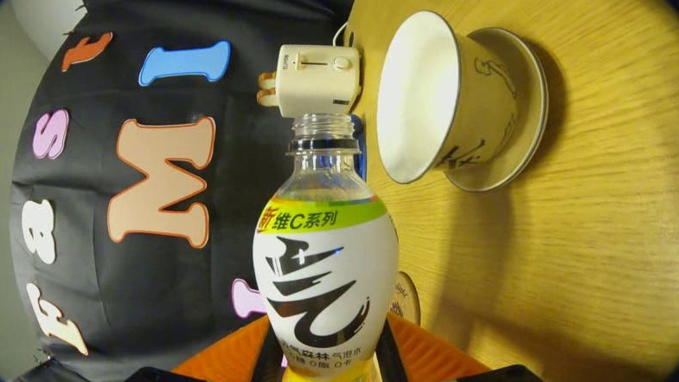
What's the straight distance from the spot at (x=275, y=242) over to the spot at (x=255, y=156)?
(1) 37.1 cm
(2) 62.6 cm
2

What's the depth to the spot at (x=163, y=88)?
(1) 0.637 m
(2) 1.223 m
1

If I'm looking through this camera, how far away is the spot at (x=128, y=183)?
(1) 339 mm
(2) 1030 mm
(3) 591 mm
3

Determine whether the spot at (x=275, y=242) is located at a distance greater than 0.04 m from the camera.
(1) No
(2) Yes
2

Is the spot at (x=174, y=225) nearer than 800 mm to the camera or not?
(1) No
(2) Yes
2

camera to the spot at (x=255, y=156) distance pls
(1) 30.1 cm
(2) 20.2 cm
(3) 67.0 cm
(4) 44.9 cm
3

